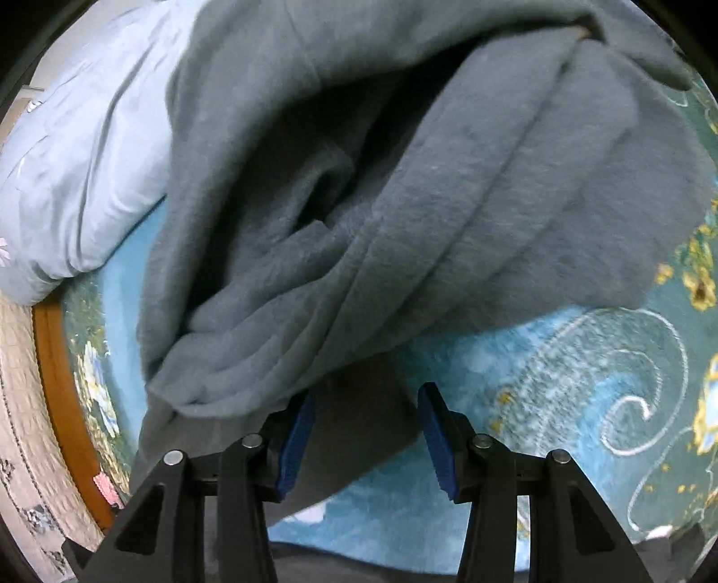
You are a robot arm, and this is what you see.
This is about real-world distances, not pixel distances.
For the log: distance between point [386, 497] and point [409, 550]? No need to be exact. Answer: 6 cm
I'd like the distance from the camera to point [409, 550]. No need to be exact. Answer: 15 cm
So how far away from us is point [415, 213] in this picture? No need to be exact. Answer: 6 cm
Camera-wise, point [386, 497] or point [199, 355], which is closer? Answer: point [199, 355]
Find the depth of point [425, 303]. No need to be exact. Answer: 9 cm
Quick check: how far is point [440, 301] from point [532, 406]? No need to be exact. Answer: 8 cm
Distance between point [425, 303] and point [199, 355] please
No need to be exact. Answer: 10 cm
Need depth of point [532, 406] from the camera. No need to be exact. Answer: 12 cm
